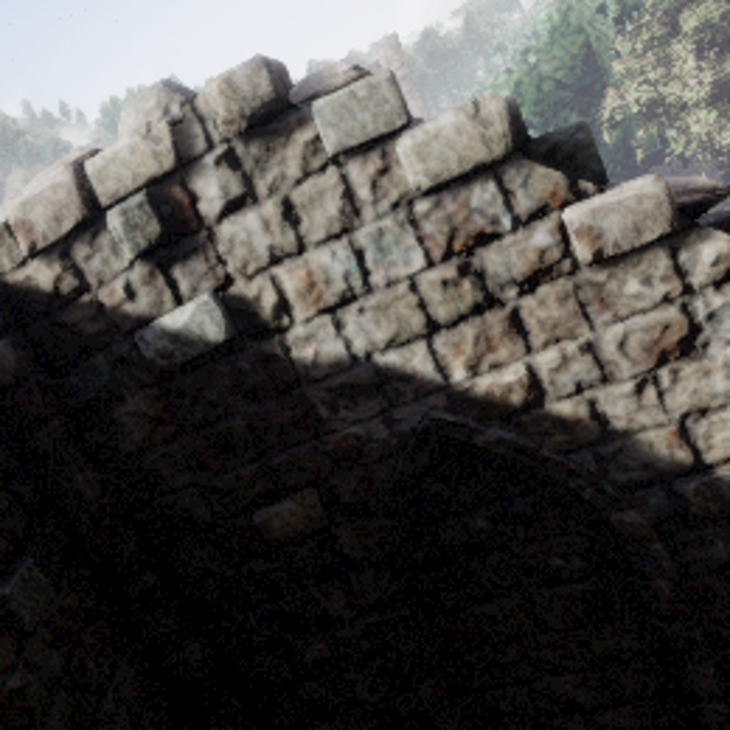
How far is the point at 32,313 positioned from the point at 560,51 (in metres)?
32.9

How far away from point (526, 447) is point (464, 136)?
2.14 metres

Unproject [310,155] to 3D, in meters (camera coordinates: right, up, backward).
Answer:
(-0.42, 1.37, -6.41)

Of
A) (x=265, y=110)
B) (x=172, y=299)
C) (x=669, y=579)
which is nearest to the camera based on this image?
(x=265, y=110)

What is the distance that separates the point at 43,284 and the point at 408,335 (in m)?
2.71

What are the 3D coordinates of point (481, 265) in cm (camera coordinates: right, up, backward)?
(72, 62, -658)

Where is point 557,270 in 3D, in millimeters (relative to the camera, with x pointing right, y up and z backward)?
(1199, 568, -6591)

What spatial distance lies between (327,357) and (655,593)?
3022 mm

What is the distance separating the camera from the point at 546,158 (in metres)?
6.85

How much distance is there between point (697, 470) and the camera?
272 inches

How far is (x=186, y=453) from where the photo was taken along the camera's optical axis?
693 centimetres

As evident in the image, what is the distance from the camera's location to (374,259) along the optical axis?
6559mm

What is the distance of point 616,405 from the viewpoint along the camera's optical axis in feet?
22.3

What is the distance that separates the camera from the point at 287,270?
259 inches

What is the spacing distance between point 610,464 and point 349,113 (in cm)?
304

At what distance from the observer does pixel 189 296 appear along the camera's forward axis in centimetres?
664

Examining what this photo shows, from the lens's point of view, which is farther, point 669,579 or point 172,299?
point 669,579

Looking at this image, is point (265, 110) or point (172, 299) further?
point (172, 299)

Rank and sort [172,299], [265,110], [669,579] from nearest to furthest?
[265,110]
[172,299]
[669,579]

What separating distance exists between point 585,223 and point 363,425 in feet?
6.34

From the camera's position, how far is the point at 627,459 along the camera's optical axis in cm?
690

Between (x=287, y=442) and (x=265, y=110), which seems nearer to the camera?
(x=265, y=110)

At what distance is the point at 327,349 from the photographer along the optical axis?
22.1 ft
